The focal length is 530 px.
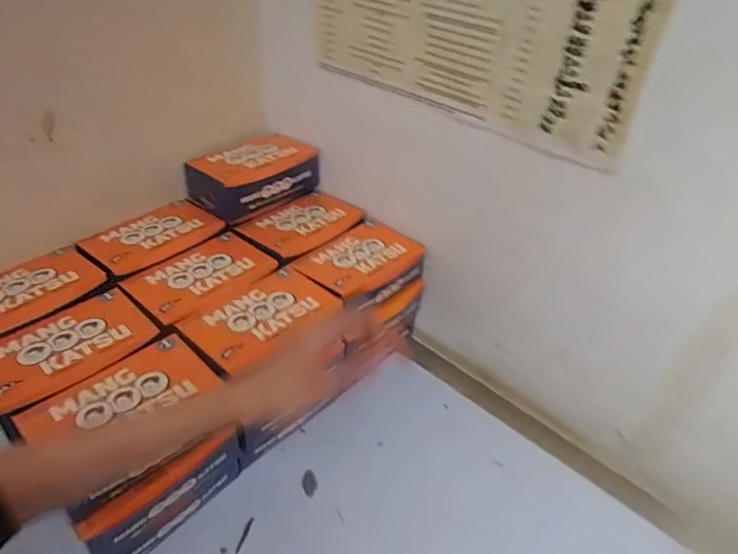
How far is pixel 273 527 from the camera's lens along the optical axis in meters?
0.637

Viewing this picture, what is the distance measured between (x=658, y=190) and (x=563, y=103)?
132 mm

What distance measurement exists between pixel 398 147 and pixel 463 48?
21.8cm

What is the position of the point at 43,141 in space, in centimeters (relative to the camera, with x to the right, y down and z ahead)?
(-42.0, -17.5, 68.6)

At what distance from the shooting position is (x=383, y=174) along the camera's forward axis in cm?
83.4

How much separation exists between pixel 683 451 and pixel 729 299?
0.224 m

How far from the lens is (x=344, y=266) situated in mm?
723

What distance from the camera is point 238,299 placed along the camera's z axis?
25.76 inches

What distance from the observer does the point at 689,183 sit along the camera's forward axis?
0.514 m

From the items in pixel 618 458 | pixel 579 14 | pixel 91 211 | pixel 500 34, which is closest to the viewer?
pixel 579 14

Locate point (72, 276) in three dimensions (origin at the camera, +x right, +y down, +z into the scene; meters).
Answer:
(-0.365, -0.001, 0.654)

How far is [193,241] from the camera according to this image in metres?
0.735

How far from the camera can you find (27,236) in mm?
781

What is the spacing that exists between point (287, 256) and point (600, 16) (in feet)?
1.543

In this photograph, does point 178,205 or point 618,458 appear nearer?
point 618,458

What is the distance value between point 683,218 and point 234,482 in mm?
598

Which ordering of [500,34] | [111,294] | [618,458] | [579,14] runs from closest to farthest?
[579,14], [500,34], [111,294], [618,458]

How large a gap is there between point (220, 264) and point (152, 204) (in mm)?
197

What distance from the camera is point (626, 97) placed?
518 millimetres

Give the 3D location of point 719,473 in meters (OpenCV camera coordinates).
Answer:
(0.421, 0.236, 0.640)

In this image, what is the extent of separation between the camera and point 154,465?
20.45 inches

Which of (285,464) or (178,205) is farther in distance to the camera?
(178,205)

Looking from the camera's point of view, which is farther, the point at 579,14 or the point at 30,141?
the point at 30,141
